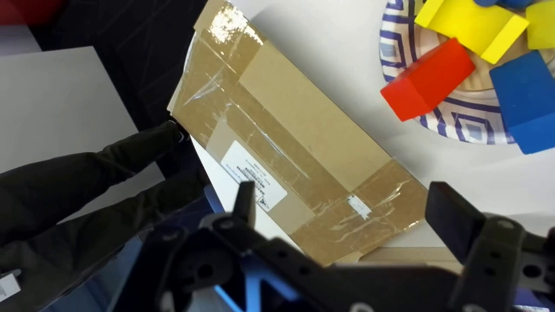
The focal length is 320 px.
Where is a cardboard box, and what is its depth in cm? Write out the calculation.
Pixel: (301, 134)
Edges: (189, 52), (385, 240)
Size in pixels = sqrt((385 - 189)^2 + (240 - 52)^2) = 272 px
Real size: about 24.7 cm
Depth = focal length * real size / size in pixels = 320 * 24.7 / 272 = 29.1 cm
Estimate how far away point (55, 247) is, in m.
0.849
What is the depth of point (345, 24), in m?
0.281
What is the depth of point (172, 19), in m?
1.350
